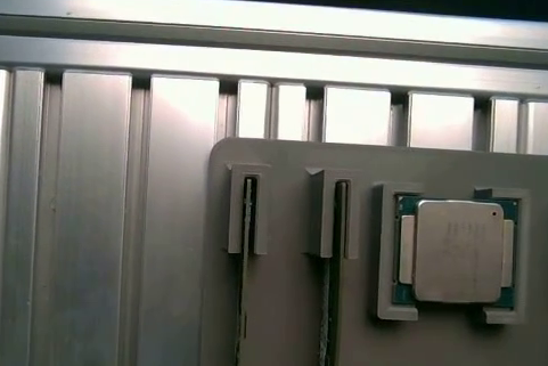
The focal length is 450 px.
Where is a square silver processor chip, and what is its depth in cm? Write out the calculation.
Location: (459, 244)
Opposite edges: (457, 303), (460, 201)
Size in pixels = √((460 - 457)² + (303 - 201)²) = 102 px
Physical size ≈ 4.2 cm
Depth = focal length × physical size / size in pixels = 450 × 4.2 / 102 = 18.5 cm
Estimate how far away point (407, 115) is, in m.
0.208
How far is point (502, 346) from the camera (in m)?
0.201
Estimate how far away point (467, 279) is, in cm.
18.6
